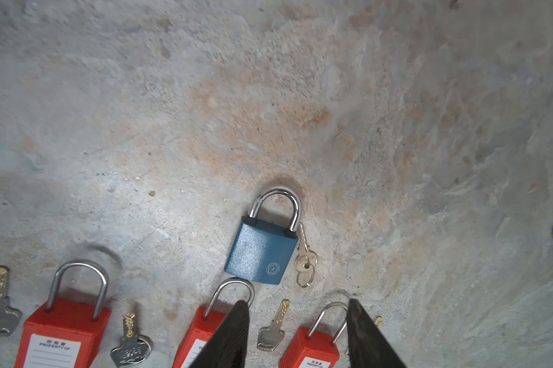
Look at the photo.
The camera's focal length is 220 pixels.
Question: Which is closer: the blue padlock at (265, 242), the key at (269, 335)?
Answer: The blue padlock is nearer the lens.

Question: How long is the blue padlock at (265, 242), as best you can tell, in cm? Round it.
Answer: 7 cm or so.

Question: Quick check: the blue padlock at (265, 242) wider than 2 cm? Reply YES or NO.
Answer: YES

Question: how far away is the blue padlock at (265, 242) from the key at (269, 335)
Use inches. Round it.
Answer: Looks like 4 in.

